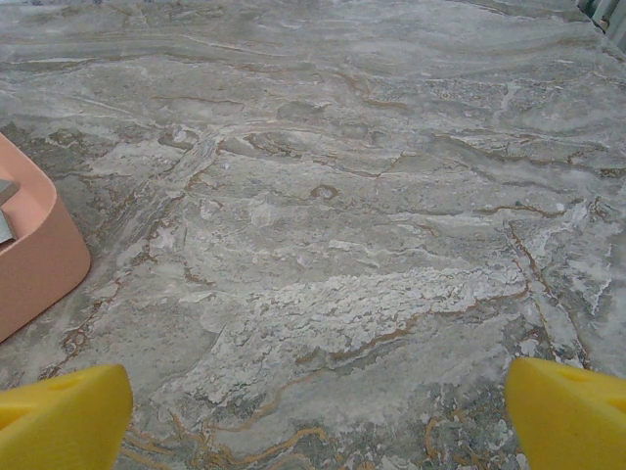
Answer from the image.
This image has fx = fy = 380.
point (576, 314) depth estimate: 16.3 centimeters
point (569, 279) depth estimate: 17.3 centimeters
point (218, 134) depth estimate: 24.4 centimeters
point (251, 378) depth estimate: 15.0 centimeters
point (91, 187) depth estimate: 21.8 centimeters
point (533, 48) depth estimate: 30.1 centimeters
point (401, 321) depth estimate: 16.3 centimeters
